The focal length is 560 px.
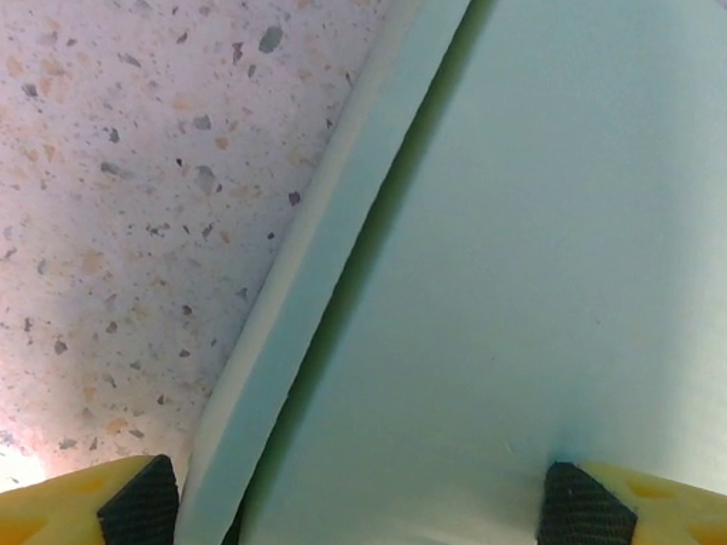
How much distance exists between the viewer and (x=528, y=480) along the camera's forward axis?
0.297ft

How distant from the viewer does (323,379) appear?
0.08 metres

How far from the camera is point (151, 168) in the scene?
0.330 feet

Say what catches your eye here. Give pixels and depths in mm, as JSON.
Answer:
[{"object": "lid", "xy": [571, 256], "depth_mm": 91}]

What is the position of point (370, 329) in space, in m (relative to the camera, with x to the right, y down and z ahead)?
(0.001, 0.008, 0.080)

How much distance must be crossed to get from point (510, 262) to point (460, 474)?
34 millimetres

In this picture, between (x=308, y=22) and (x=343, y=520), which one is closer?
(x=343, y=520)

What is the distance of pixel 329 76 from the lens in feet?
0.35

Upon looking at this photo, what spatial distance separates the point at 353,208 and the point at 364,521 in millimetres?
46

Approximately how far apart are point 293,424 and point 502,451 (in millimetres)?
35

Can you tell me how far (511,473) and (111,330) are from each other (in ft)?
0.25

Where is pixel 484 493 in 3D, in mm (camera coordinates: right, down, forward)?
(19, 35, 88)

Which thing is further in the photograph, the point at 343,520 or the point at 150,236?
the point at 150,236

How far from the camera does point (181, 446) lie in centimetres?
10.9

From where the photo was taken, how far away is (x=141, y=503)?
0.08 m

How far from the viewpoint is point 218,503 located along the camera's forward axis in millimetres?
72

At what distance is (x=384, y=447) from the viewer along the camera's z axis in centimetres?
8.1
